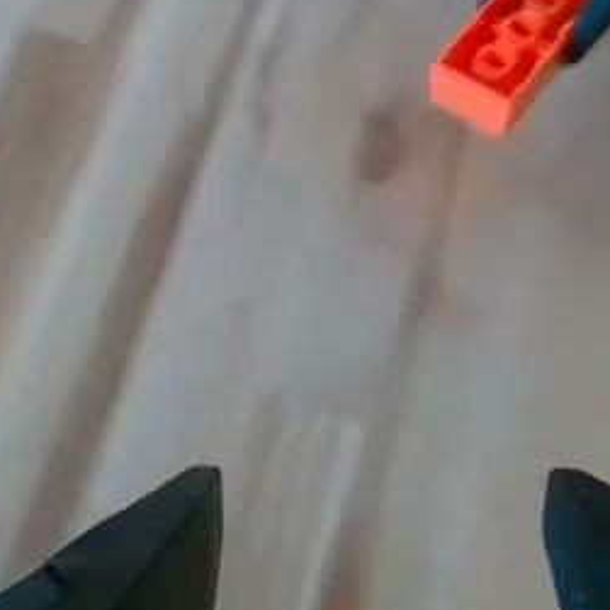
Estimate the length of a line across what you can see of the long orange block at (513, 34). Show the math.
Physical span ≈ 3.3 cm
Opposite edges: (481, 10), (555, 65)
Span in pixels = sqrt((555 - 481)^2 + (65 - 10)^2) = 92 px
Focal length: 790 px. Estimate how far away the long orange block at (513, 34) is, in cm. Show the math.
Distance = focal length * physical span / span in pixels = 790 * 3.3 / 92 = 28.3 cm
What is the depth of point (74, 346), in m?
0.28
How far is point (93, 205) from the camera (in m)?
0.30
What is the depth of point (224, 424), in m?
0.28
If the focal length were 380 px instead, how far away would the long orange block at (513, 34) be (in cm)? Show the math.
Distance = focal length * physical span / span in pixels = 380 * 3.3 / 92 = 13.6 cm
